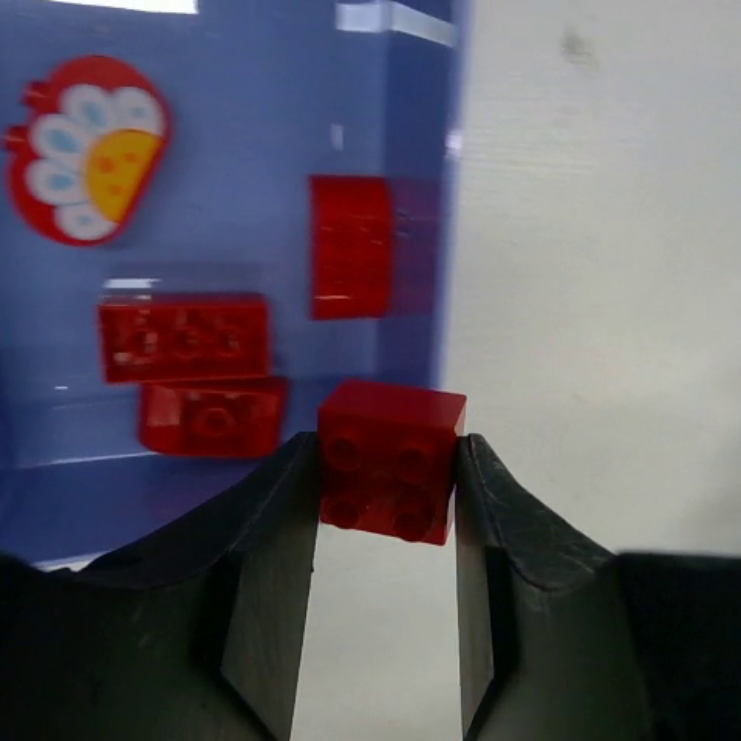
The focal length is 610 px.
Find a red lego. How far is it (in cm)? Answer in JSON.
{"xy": [387, 435], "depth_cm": 13.5}
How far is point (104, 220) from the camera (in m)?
0.20
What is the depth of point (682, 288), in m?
0.34
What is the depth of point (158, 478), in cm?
25.6
